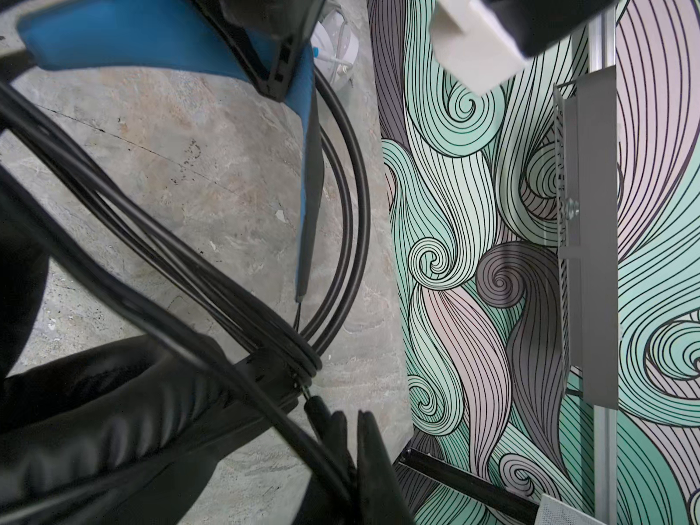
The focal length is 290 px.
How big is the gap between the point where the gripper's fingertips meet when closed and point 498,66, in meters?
0.122

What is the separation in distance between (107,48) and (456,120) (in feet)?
1.935

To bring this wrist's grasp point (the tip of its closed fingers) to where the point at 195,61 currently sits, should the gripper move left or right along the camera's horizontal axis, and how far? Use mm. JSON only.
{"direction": "left", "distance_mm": 74}

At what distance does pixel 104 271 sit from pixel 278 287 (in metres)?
0.361

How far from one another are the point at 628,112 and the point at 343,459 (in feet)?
1.985

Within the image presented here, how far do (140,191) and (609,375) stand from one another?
1.946 feet

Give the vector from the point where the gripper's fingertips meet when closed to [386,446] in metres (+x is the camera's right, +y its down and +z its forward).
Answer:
(0.085, 0.340, 0.578)

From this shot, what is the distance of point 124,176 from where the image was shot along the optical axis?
0.989ft

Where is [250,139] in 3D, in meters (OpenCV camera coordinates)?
(-0.139, -0.162, 0.412)

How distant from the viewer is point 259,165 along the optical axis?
423mm

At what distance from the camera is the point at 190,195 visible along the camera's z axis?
0.351 metres

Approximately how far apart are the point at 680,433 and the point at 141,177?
819 millimetres

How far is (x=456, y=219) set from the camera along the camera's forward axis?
0.623 m

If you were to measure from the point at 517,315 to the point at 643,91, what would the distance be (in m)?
0.378

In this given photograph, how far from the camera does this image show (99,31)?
4.68 inches

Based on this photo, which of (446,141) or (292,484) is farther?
(446,141)

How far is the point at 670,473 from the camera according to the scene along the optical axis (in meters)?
0.473

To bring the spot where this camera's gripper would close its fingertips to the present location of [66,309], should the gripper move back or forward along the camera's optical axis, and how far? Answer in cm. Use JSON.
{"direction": "forward", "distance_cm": 17.3}

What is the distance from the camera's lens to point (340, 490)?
0.205 ft

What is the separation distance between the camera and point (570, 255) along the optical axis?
0.378m

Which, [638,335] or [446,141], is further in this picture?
[446,141]

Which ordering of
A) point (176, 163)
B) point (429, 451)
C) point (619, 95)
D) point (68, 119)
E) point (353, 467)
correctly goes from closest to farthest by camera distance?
point (353, 467) < point (68, 119) < point (176, 163) < point (619, 95) < point (429, 451)

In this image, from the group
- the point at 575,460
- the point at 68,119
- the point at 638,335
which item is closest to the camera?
the point at 68,119

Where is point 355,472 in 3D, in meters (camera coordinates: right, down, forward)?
(0.001, 0.047, 0.071)

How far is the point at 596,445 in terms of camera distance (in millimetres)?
511

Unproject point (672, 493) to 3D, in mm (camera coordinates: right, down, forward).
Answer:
(518, 349, 475)

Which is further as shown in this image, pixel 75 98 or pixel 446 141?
pixel 446 141
